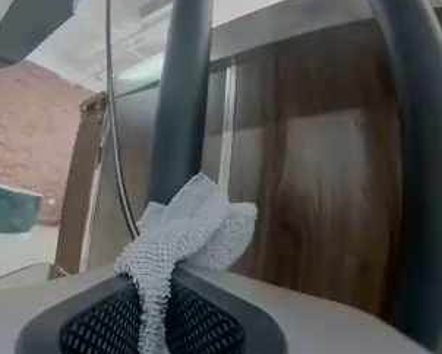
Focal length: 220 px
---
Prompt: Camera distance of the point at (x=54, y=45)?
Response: Roughly 260.7 centimeters.

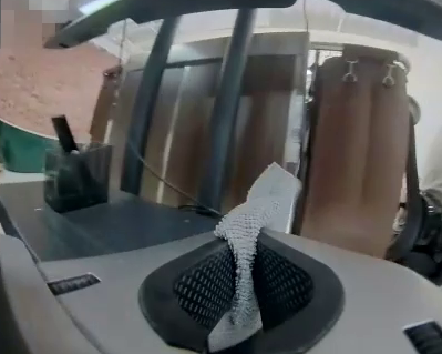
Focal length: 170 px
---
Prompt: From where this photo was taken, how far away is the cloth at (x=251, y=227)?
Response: Roughly 10.5 centimeters.

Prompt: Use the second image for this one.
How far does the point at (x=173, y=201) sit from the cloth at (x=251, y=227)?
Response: Roughly 44.6 centimeters.

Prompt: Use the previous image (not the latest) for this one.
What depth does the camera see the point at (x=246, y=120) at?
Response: Roughly 32.9 centimeters.

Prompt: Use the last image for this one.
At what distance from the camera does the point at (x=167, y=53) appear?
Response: Roughly 34.2 centimeters.

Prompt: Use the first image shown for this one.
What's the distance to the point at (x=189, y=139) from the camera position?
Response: Roughly 17.8 centimeters.

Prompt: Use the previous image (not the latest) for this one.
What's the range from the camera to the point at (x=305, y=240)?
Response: Roughly 27.1 centimeters.

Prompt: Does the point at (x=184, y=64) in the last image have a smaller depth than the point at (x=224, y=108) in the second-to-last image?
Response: No.

